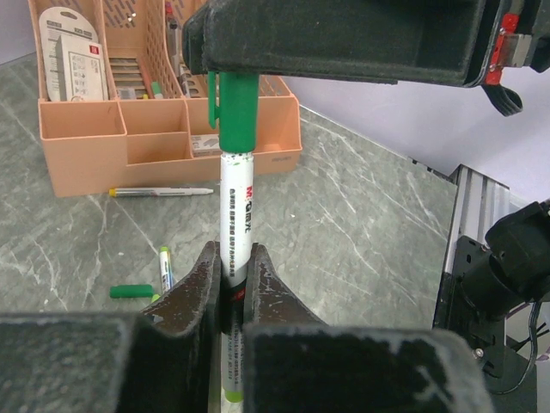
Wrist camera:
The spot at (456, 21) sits 109 millimetres from the camera.
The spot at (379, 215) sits 552 millimetres from the camera.
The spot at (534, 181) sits 663 millimetres from the camera.
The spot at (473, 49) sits 111 millimetres from the camera.
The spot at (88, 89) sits 485 millimetres from the camera.
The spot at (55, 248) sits 381 millimetres from the camera.
